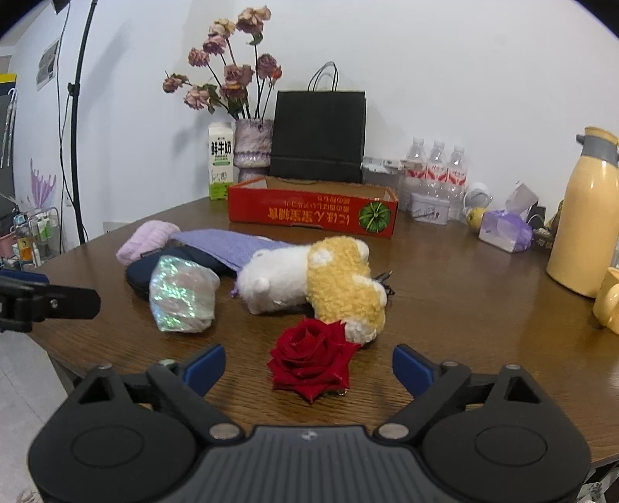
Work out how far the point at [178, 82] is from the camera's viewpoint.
651 millimeters
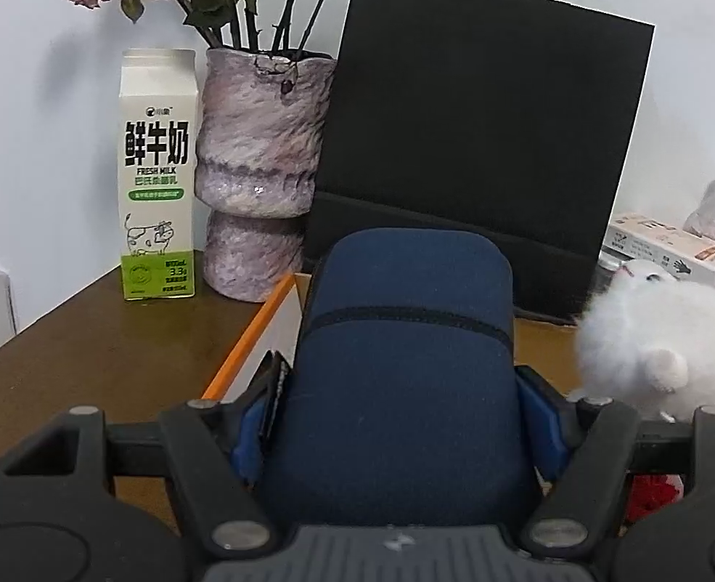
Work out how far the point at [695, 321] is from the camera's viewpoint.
147 millimeters
